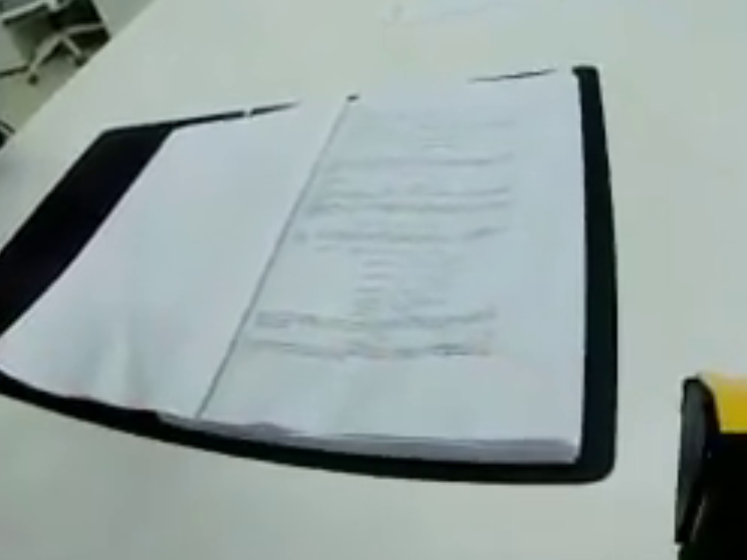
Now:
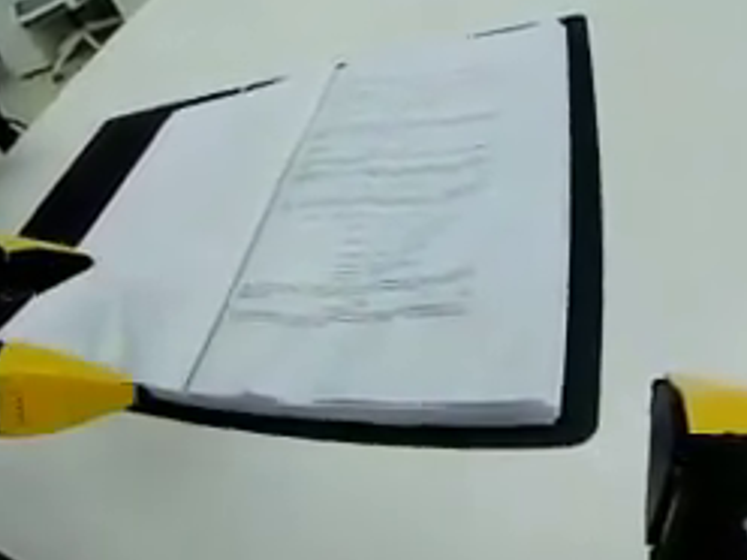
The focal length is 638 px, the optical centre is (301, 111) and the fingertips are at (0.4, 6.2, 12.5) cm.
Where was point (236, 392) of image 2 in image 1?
[252, 422]
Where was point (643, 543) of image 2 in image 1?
[671, 543]
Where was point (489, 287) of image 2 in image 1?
[511, 329]
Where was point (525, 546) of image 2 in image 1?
out of view
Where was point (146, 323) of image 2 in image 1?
[154, 347]
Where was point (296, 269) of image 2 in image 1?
[313, 300]
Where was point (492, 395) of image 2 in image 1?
[513, 434]
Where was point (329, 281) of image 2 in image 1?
[348, 315]
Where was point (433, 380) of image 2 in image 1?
[455, 418]
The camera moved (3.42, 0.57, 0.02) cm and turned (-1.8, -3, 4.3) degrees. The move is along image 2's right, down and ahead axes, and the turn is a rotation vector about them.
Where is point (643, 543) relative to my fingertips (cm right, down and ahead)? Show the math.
Same point in image 1: (671, 543)
Lens distortion: too large to triangulate
Estimated depth ≈ 15.7 cm
Right of the camera ≈ 11.7 cm
Down from the camera ≈ 14.8 cm
Offset = (right, down, depth) − fingertips = (11.7, 14.8, 15.7) − (0.4, 6.2, 12.5) = (11.3, 8.6, 3.2) cm
If I closed now, would that point be between the fingertips? no
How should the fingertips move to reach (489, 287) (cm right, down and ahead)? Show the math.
Same point in image 1: (511, 329)
Lens distortion: too large to triangulate
Estimated depth ≈ 27.3 cm
Right of the camera ≈ 8.5 cm
Down from the camera ≈ 8.0 cm
Offset = (right, down, depth) − fingertips = (8.5, 8.0, 27.3) − (0.4, 6.2, 12.5) = (8.1, 1.8, 14.8) cm
If I closed now, would that point be between the fingertips? no
